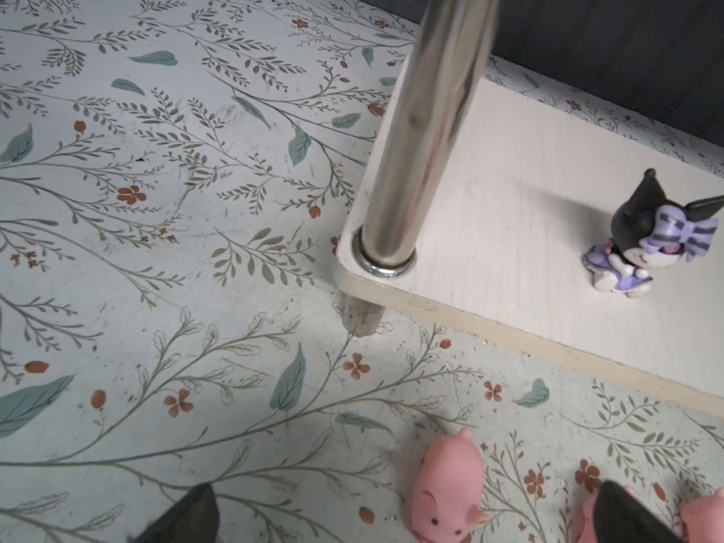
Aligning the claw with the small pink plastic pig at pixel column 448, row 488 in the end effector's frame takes 0.02 metres to the right and 0.06 metres down.
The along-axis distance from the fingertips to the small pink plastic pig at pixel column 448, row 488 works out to 0.05 metres.
